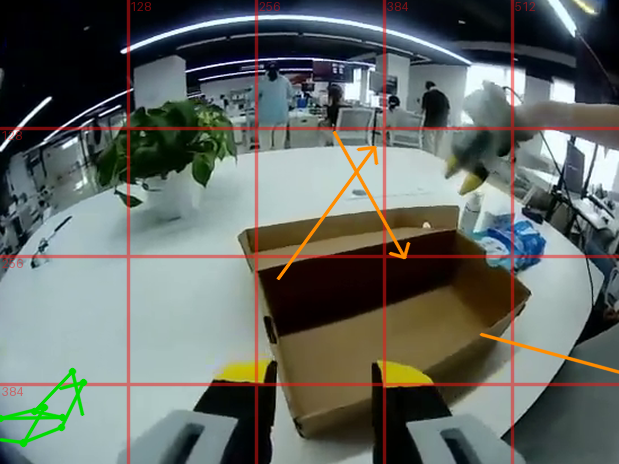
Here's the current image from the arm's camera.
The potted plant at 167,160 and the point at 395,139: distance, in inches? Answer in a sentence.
From the potted plant at 167,160 to the point at 395,139 it is 123.6 inches.
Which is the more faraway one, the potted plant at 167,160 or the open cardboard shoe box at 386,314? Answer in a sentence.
Comparing how far the potted plant at 167,160 and the open cardboard shoe box at 386,314 are from the camera, the farther is the potted plant.
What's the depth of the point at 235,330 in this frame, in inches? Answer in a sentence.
Relative to the camera, the point at 235,330 sits at a depth of 10.8 inches.
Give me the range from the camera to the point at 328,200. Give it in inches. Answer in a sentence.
The point at 328,200 has a depth from the camera of 23.0 inches.
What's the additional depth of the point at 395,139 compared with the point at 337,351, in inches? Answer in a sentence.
The point at 395,139 is farther from the camera than the point at 337,351 by 106.6 inches.
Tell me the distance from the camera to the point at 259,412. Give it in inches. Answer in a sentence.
The estimated depth of the point at 259,412 from the camera is 2.5 inches.
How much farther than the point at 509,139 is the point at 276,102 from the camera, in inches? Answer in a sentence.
The point at 276,102 is farther from the camera than the point at 509,139 by 85.7 inches.
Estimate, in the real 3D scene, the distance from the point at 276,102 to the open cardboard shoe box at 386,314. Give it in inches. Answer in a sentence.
Taking depth into account, the point at 276,102 and the open cardboard shoe box at 386,314 are 107.2 inches apart.
